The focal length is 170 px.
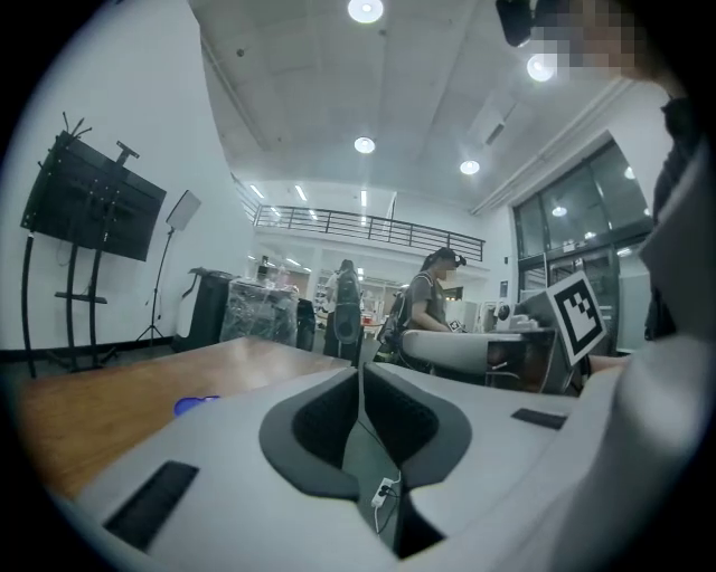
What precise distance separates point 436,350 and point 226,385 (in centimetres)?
56.1

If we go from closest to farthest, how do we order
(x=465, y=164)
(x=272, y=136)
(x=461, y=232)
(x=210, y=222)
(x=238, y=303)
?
1. (x=238, y=303)
2. (x=210, y=222)
3. (x=465, y=164)
4. (x=272, y=136)
5. (x=461, y=232)

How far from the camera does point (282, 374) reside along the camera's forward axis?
1.758ft

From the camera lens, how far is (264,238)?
15.485 feet

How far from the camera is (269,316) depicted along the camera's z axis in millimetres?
1302

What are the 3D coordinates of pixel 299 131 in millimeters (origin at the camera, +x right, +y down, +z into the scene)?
(-1774, -4497, 3829)

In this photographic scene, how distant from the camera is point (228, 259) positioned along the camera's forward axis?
241.2 cm

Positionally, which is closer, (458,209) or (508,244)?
(508,244)

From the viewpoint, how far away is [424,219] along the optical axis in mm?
5424

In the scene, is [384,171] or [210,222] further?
[384,171]

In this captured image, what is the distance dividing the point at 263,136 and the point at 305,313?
5.763 meters

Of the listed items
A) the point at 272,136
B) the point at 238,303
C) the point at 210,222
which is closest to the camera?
the point at 238,303

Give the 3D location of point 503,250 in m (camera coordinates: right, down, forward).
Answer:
(4.370, -0.987, 4.168)

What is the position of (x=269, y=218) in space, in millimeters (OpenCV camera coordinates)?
(-3062, -2206, 5137)

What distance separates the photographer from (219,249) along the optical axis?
2.145m

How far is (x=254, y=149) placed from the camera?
4.271 metres

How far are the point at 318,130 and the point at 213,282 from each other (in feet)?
16.435

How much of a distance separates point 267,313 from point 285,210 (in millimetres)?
5049

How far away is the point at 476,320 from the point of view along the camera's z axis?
15.150 feet

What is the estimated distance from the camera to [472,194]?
480.6cm

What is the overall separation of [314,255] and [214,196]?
3.067m

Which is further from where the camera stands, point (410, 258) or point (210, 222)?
point (410, 258)

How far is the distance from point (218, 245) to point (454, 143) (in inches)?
232.75
